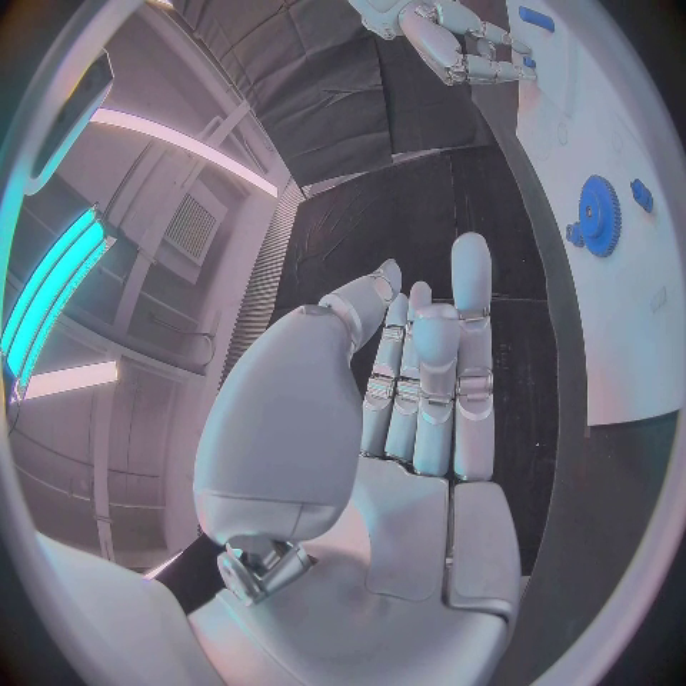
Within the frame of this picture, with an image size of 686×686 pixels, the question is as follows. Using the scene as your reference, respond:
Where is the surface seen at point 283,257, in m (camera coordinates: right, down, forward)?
(-0.455, -0.499, 1.313)

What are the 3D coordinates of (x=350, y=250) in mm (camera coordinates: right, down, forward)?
(23, -400, 996)

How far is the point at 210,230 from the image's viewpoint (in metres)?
1.71

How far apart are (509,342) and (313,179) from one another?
148.6 centimetres

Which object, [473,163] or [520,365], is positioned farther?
[473,163]

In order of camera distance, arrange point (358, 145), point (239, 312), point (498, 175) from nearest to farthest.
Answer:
1. point (498, 175)
2. point (358, 145)
3. point (239, 312)

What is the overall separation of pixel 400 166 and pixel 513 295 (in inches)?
36.20

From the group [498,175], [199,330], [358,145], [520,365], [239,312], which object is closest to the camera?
[520,365]

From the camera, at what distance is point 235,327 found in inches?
53.36

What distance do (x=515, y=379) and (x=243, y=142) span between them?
331.5cm

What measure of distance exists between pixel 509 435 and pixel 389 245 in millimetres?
825

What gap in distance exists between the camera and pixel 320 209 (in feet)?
4.08

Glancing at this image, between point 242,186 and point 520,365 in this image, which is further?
point 242,186

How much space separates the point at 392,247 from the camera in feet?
2.89

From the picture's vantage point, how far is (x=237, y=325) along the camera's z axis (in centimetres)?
135.0

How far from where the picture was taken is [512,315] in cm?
58.4

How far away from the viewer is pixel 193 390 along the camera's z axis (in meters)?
1.42

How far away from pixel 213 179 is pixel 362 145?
1.88m

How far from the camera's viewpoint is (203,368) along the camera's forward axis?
4.807 ft

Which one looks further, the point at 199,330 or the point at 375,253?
the point at 199,330

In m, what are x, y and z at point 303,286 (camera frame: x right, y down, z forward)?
(-0.249, -0.267, 1.092)

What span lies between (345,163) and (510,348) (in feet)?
4.34

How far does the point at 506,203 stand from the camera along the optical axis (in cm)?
65.0
